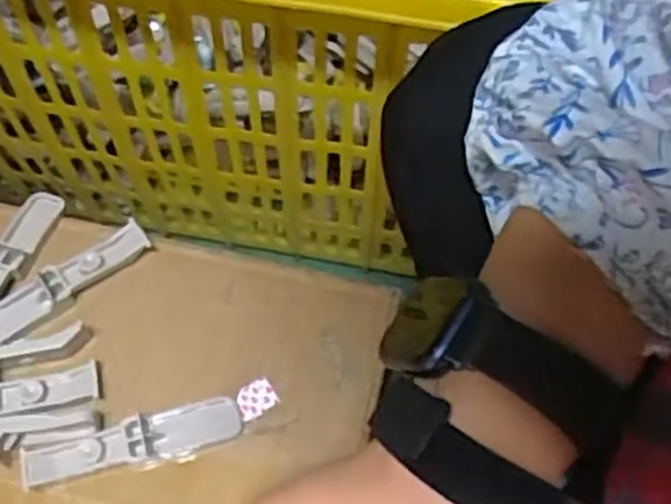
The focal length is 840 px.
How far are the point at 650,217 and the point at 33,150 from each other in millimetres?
568

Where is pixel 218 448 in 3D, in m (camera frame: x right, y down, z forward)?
(-0.054, 0.091, 0.386)

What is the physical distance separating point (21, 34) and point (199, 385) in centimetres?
29.3

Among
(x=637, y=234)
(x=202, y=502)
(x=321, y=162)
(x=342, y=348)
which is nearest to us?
(x=637, y=234)

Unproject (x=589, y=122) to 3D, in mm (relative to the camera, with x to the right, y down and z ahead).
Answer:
(80, -41, 272)

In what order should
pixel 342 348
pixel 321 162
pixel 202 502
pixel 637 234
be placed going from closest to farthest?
pixel 637 234 → pixel 202 502 → pixel 342 348 → pixel 321 162

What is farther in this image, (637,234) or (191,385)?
(191,385)

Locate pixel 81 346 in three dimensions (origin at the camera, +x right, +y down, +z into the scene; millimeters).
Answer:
(-126, 47, 414)

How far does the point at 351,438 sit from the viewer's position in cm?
38.8

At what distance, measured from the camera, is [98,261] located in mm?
428

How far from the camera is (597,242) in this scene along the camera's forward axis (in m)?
0.282

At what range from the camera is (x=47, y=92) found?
0.612 meters

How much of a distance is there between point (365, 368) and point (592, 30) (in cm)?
18.4

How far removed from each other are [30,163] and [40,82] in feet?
0.501

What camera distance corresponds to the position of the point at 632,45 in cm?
30.9

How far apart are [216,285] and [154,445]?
0.291 ft

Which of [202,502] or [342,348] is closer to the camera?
[202,502]

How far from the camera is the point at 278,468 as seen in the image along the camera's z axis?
38.1 centimetres

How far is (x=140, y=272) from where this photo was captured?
432 mm

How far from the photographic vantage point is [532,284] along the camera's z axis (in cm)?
28.2

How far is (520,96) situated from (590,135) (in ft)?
0.117

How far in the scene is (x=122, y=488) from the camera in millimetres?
377

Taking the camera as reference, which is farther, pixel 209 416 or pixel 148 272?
pixel 148 272
